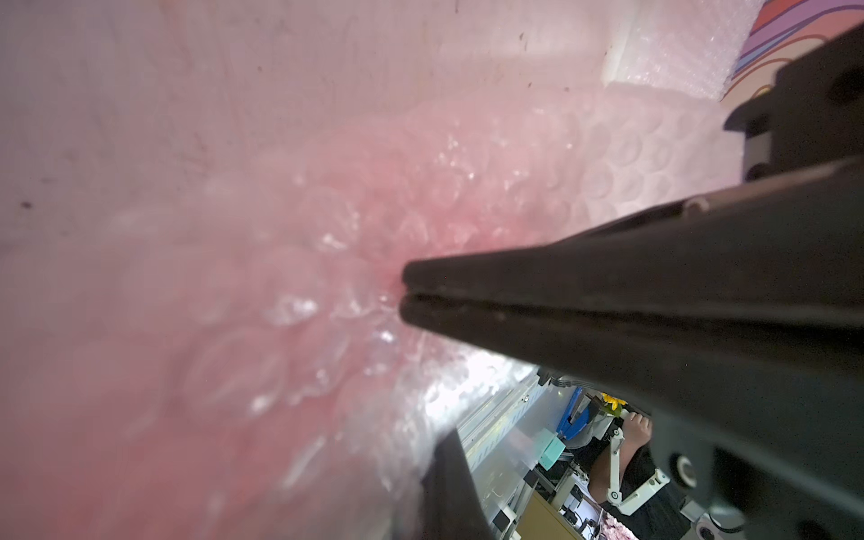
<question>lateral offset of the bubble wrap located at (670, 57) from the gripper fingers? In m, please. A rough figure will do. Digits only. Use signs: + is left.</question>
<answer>-0.19</answer>
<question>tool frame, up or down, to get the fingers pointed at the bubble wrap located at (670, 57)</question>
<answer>up</answer>
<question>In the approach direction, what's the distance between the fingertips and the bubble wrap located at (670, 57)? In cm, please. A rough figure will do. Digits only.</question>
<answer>22</answer>
